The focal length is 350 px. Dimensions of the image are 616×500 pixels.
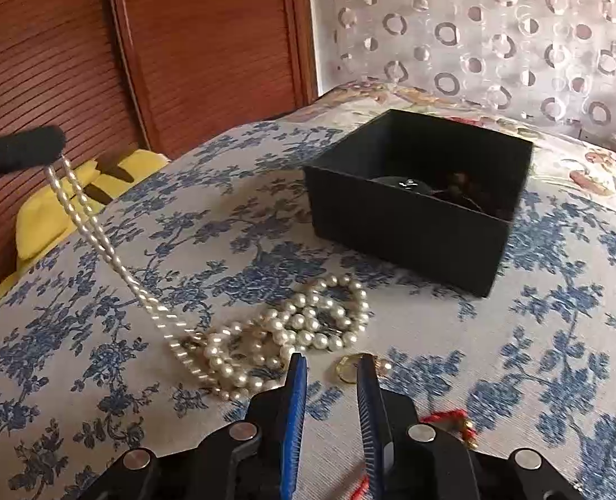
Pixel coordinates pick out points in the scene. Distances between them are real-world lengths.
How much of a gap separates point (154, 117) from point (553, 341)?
3.288 feet

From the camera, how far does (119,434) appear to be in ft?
0.483

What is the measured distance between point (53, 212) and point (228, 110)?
74.0 cm

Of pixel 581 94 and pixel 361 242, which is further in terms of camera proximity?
pixel 581 94

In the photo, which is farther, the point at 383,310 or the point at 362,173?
the point at 362,173

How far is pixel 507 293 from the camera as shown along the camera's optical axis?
0.186m

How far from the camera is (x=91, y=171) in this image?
57.1 centimetres

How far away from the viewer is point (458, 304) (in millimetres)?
186

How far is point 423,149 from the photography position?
0.276 metres

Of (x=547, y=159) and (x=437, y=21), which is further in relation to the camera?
(x=437, y=21)

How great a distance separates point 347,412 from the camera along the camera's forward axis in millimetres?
147

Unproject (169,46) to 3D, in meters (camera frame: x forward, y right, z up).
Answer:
(0.807, -0.397, 0.582)

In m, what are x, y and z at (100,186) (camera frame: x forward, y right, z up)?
(0.583, -0.405, 0.130)

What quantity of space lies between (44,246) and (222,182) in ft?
1.260

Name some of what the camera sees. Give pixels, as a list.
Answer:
- thin pearl strand [108, 244]

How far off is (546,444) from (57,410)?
27.4 centimetres

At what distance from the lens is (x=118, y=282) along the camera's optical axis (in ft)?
0.793

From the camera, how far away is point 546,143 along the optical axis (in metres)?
0.971
